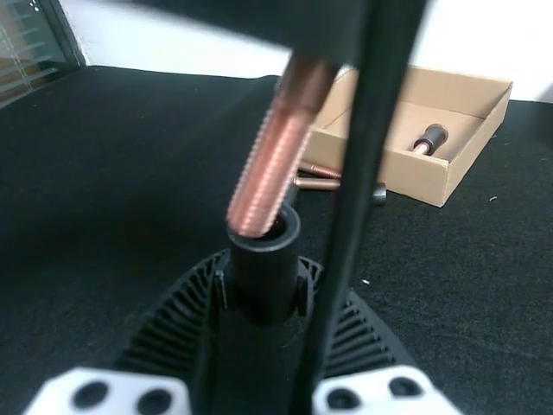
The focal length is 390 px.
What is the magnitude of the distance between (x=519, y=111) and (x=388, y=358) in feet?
1.335

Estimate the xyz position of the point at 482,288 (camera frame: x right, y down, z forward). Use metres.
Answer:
(0.135, 0.056, 0.254)

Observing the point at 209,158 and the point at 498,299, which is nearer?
the point at 498,299

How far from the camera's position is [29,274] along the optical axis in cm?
28.9

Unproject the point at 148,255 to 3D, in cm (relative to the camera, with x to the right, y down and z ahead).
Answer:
(-9.2, 4.0, 29.0)

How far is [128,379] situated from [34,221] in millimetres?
318

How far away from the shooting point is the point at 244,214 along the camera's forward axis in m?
0.097

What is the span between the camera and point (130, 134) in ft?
1.480

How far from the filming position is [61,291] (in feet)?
0.892

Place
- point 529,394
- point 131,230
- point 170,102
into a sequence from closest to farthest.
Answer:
point 529,394
point 131,230
point 170,102

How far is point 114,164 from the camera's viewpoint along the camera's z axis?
40.2 cm

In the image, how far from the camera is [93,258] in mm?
294

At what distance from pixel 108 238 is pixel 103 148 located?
160 mm

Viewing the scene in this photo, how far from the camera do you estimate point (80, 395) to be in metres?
0.074

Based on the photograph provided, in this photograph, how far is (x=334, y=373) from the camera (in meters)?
0.084

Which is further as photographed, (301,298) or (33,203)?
(33,203)

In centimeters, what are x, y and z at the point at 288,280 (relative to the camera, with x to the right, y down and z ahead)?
(0.4, 2.2, 11.0)

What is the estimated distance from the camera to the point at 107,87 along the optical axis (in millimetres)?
587

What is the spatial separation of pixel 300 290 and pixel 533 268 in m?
0.215

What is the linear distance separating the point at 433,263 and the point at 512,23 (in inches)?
10.61

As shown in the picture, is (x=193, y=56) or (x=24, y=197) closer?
(x=24, y=197)

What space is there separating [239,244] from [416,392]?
0.168 feet

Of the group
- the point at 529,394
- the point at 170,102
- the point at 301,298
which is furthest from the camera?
the point at 170,102
